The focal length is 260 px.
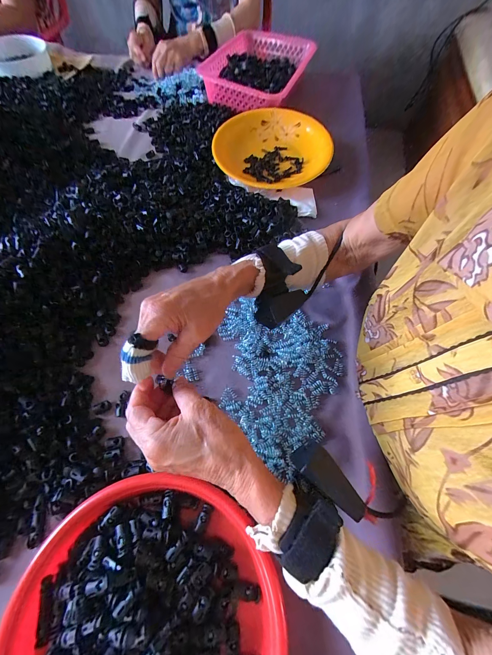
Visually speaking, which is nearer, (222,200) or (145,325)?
(145,325)

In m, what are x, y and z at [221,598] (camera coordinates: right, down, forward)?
(-0.024, 0.270, 0.258)

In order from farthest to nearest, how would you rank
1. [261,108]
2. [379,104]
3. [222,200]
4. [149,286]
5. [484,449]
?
[379,104], [261,108], [222,200], [149,286], [484,449]

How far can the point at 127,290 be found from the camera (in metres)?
0.423

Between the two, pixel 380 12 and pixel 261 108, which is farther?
pixel 380 12

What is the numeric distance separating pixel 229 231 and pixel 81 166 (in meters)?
0.357

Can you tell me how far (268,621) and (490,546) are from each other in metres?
0.213

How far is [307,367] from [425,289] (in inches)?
7.21

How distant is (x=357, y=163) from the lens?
2.812ft

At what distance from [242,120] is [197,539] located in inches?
30.12

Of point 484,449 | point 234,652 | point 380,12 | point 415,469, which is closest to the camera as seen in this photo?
point 484,449

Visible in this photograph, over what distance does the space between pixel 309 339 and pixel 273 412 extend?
4.68 inches

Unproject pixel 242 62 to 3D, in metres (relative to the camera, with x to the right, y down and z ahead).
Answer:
(-0.009, -0.683, 0.667)

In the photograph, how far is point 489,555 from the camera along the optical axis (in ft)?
0.590

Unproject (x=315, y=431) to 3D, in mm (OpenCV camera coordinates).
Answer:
(90, 134, 334)

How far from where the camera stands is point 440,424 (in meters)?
0.210

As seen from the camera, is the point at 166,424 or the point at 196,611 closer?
the point at 166,424

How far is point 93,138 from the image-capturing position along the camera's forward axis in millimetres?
606

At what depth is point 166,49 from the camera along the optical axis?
682 mm

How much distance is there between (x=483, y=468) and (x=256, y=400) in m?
0.229

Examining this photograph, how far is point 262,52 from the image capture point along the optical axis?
72.9cm

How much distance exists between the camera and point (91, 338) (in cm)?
38.0

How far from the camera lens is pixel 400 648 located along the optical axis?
0.550ft
